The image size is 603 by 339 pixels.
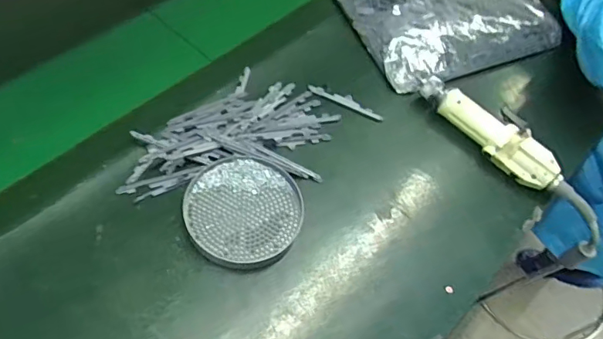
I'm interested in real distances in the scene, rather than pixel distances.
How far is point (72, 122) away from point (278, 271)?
0.967ft

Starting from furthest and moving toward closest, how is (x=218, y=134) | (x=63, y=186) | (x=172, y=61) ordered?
(x=172, y=61) → (x=218, y=134) → (x=63, y=186)

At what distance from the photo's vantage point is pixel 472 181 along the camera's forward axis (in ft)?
1.69

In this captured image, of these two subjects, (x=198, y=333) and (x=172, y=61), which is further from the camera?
(x=172, y=61)

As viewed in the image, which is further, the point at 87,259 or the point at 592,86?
the point at 592,86

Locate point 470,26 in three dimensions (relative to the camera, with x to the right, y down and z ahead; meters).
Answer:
(0.209, -0.177, 0.599)

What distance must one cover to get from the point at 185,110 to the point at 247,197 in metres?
0.12

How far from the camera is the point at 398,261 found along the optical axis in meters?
0.47

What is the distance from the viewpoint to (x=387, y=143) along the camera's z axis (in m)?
0.53

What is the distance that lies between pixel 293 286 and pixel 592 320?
1.05 metres

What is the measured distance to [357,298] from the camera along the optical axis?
43.9 centimetres

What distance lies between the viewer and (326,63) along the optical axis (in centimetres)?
58.5

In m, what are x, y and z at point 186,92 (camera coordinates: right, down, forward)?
(-0.129, -0.086, 0.520)

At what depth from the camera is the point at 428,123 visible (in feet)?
1.82

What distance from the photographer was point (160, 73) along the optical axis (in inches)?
22.17

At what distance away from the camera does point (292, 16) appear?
2.007ft

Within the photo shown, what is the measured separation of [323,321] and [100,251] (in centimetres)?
21.5

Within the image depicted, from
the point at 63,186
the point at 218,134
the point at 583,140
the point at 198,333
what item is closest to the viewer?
the point at 198,333

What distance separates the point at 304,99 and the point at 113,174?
22.7cm

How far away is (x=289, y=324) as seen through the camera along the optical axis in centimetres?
41.7

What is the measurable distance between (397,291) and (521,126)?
233mm

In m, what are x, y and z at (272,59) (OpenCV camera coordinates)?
(-0.037, -0.133, 0.567)
